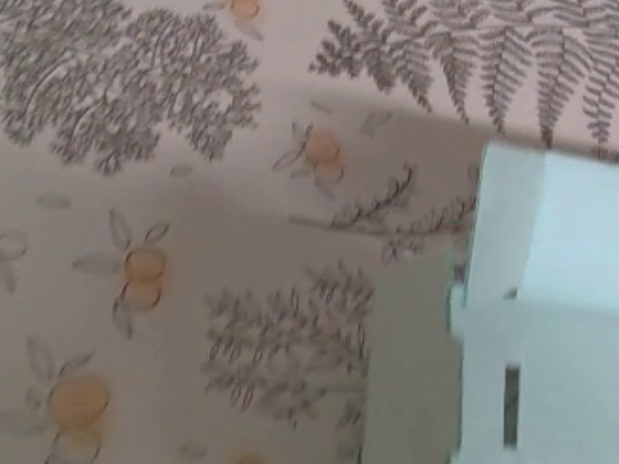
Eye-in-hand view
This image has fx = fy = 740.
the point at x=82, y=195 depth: 8in
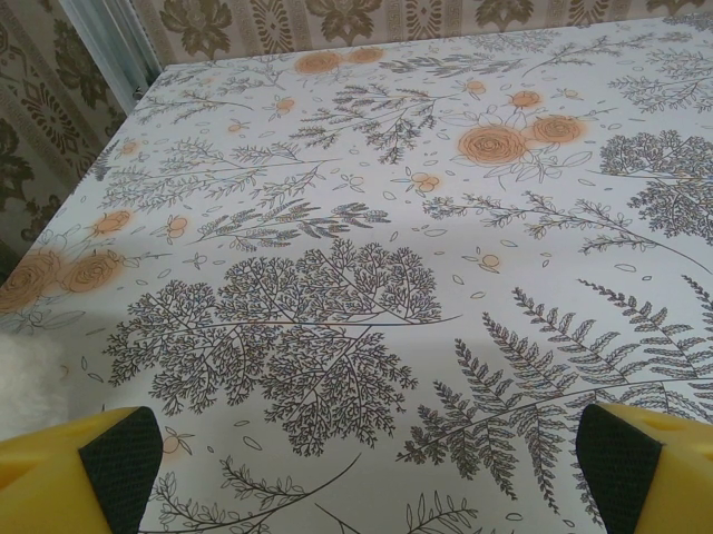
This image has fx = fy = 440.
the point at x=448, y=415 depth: 6in
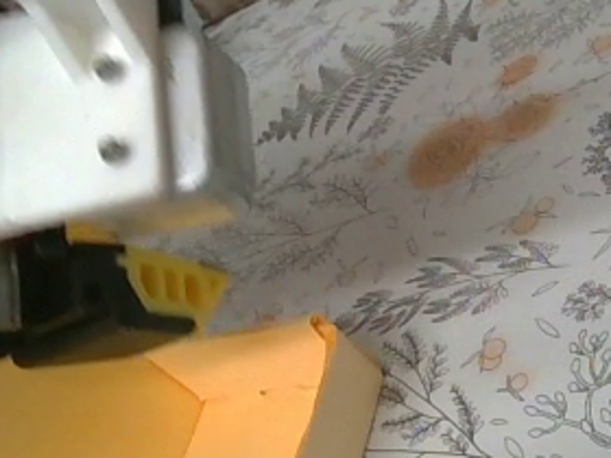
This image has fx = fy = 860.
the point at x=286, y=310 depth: 16in
